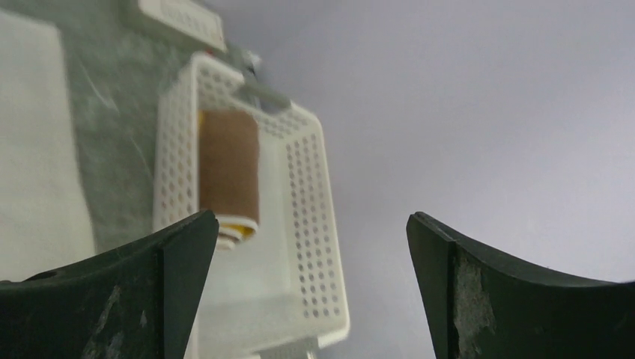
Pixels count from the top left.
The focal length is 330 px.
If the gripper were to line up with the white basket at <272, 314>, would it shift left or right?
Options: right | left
left
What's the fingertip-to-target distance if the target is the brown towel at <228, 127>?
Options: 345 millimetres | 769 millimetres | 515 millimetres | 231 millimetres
231 millimetres
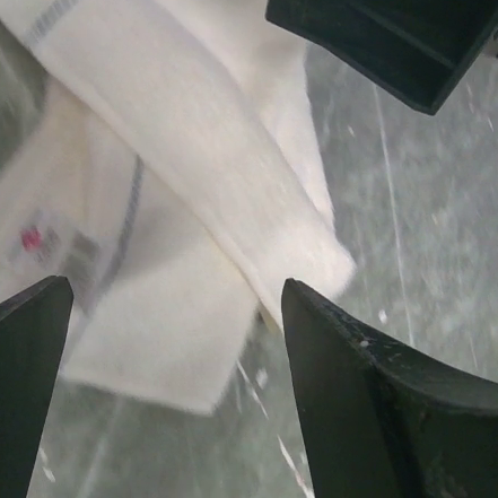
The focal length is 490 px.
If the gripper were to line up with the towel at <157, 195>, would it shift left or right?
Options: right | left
left
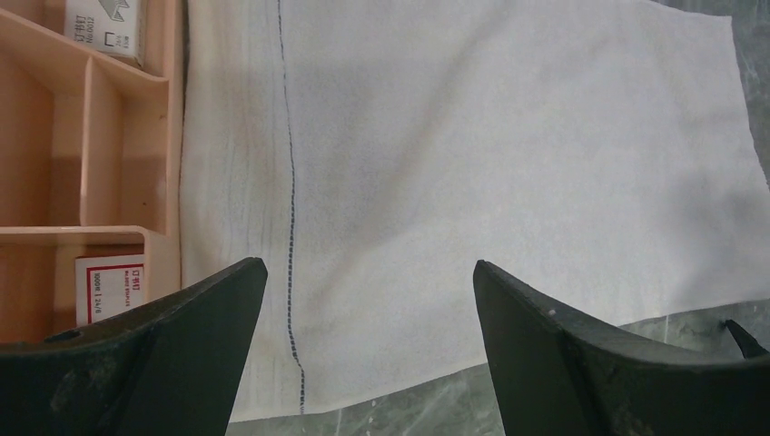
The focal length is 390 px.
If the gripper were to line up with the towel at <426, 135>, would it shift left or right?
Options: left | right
right
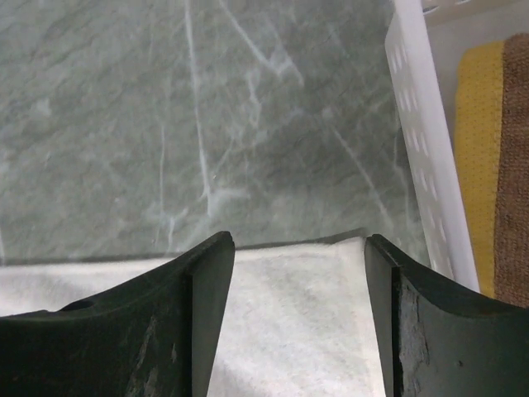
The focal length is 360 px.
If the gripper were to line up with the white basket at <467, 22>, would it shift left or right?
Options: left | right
right
